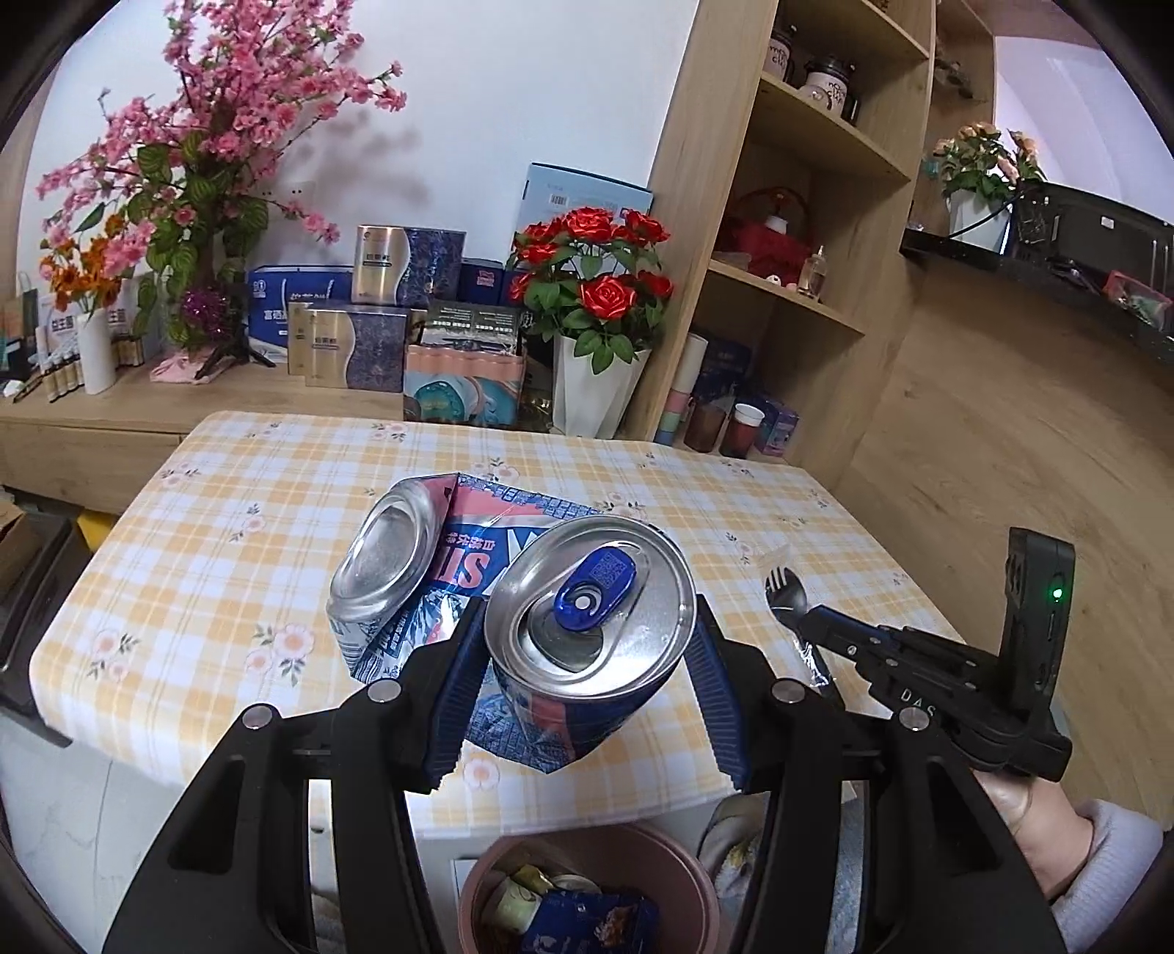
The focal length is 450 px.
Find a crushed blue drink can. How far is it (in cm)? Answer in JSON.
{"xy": [593, 614], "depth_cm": 10.8}
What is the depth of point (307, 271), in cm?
75.1
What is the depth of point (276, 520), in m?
0.424
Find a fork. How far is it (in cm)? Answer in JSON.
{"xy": [784, 588], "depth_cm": 24.7}
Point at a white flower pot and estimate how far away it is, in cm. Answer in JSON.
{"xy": [588, 402], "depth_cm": 78.4}
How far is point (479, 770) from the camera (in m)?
0.275
